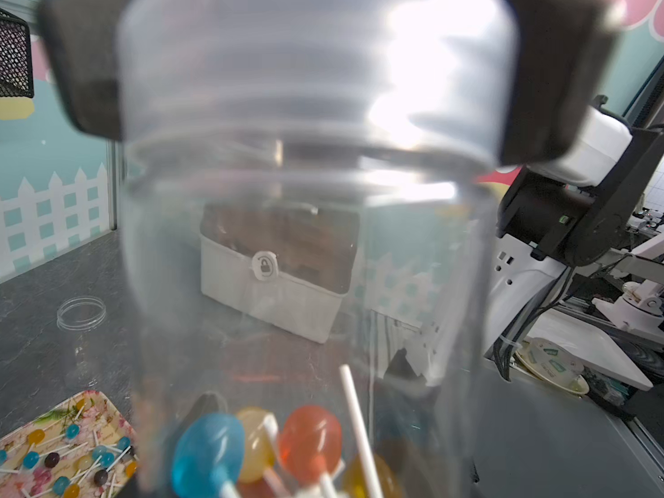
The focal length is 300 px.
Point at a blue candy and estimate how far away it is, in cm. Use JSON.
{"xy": [208, 452], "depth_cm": 7.3}
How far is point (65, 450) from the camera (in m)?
0.319
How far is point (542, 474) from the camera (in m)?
0.405
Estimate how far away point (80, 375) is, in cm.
38.8
